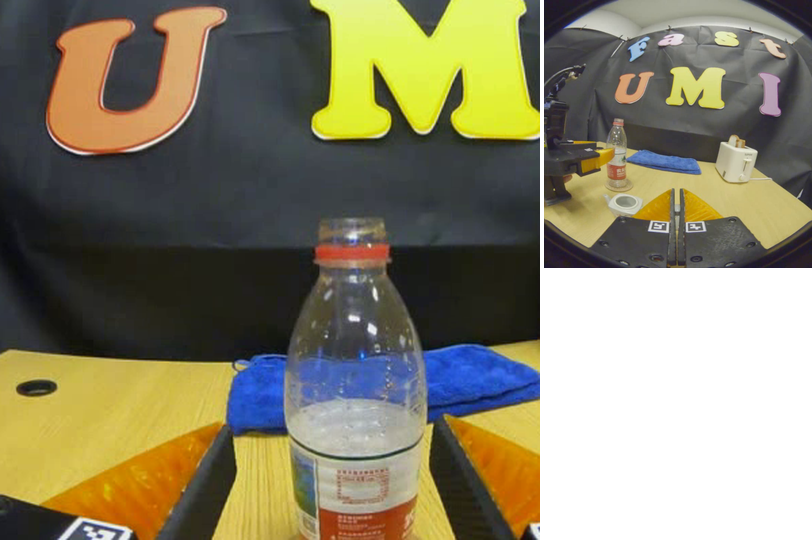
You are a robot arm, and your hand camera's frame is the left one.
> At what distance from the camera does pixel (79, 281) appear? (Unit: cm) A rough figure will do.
58
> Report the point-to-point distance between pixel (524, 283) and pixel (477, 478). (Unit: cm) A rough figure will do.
53
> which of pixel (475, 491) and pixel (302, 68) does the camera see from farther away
pixel (302, 68)
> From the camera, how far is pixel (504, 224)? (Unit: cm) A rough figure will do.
52
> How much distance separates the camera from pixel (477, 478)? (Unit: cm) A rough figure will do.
10
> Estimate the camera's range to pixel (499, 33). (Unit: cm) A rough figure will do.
49
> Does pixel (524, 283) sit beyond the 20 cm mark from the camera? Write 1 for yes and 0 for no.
1
